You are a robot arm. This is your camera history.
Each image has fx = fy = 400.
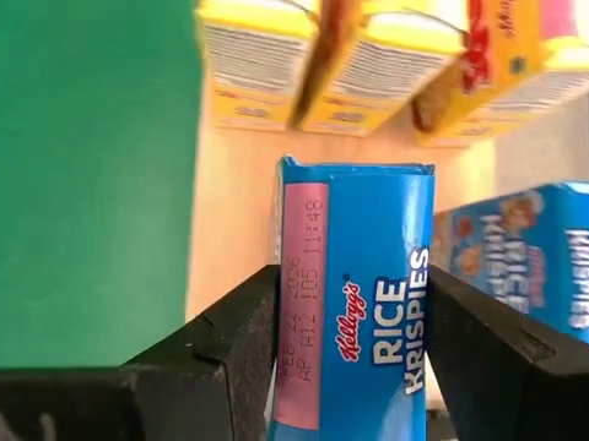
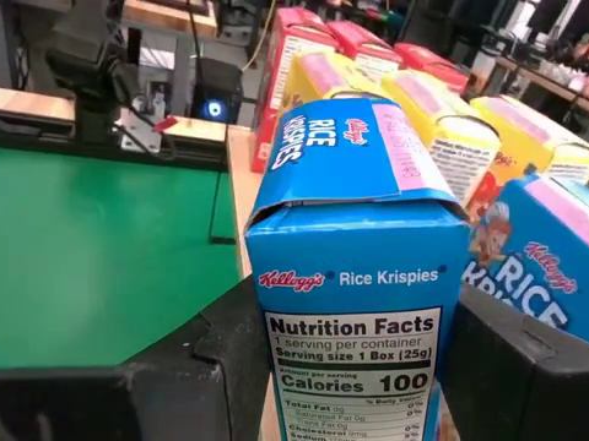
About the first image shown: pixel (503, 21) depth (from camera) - 16.4 centimeters
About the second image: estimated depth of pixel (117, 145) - 56.8 centimeters
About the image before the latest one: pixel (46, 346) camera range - 36.0 centimeters
